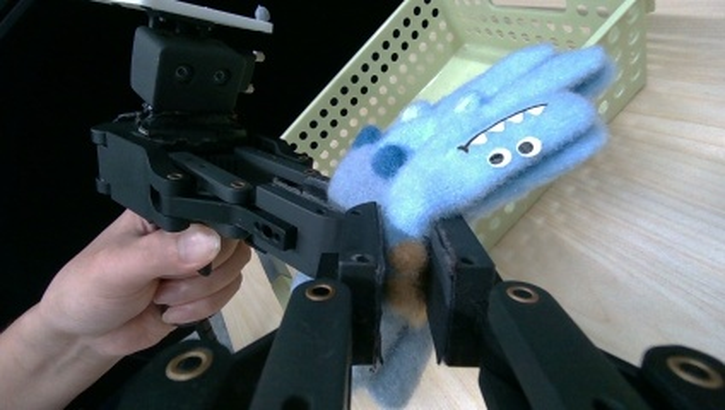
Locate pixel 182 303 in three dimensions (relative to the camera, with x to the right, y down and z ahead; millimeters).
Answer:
(-98, 54, 202)

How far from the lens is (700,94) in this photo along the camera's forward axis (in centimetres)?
23.5

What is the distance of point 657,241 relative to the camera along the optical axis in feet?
0.682

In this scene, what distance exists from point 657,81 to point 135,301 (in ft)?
1.156

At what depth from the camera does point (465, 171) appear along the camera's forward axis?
0.092m

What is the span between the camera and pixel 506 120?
0.091m

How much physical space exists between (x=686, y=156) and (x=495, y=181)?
0.212 m

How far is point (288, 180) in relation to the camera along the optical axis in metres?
0.171

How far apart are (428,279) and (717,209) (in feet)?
0.678

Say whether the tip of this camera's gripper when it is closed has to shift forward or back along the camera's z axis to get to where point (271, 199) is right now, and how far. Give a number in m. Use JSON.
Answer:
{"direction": "forward", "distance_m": 0.019}

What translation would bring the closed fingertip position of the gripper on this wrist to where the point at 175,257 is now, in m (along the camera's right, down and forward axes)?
(-0.089, 0.016, 0.047)

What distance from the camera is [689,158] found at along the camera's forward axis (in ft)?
0.722

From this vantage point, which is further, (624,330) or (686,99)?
(686,99)

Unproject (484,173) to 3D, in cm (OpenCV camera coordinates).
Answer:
(2.9, -0.8, 8.9)

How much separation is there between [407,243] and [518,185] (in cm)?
3.1

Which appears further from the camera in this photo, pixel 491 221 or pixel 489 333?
pixel 491 221

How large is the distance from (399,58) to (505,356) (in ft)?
1.184

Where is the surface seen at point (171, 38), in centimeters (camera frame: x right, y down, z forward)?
(-8.5, -7.4, 16.4)

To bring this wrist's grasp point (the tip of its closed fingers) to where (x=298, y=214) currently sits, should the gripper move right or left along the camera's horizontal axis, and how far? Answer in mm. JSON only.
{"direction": "left", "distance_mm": 30}

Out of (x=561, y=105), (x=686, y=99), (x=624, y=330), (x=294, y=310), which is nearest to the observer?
(x=294, y=310)

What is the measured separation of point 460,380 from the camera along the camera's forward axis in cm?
23.2

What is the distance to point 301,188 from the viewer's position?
16.7cm

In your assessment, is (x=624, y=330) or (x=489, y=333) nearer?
(x=489, y=333)

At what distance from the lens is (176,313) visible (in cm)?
20.4

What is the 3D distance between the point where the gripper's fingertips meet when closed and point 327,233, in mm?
21

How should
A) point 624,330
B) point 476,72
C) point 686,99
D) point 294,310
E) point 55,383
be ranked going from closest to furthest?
point 294,310 → point 624,330 → point 55,383 → point 686,99 → point 476,72

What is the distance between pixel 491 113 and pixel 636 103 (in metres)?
0.231
